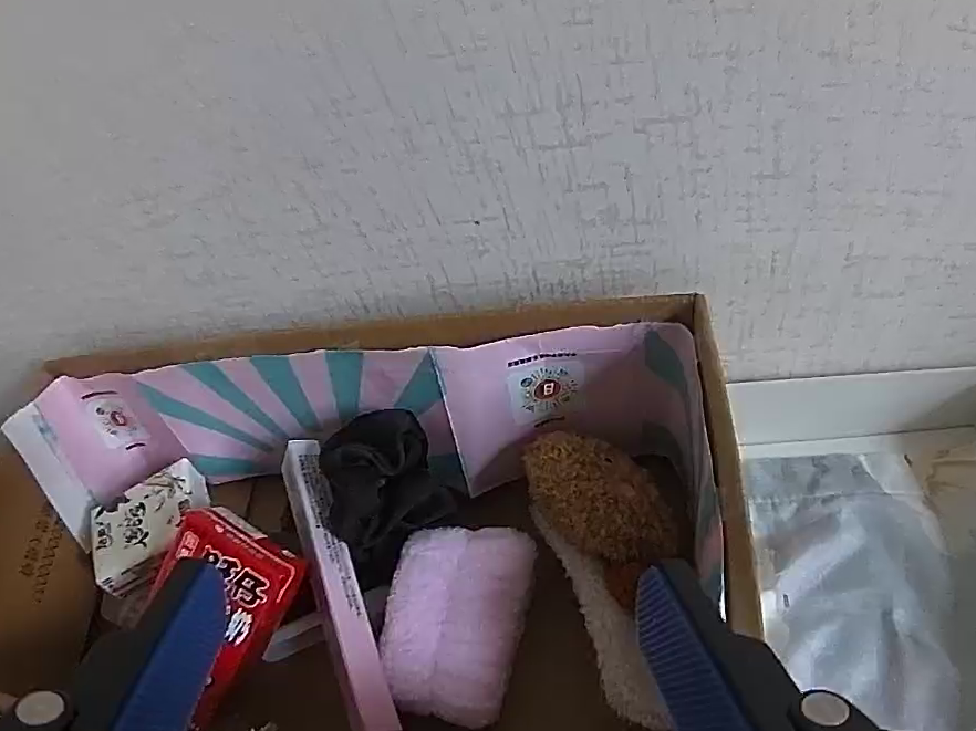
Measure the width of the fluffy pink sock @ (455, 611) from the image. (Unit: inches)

1.8 in.

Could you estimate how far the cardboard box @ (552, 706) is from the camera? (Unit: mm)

221 mm.

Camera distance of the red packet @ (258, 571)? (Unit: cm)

22.7 cm.

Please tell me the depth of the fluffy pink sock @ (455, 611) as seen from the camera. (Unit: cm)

22.1 cm.

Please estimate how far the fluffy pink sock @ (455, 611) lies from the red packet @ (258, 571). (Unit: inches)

2.7 in.

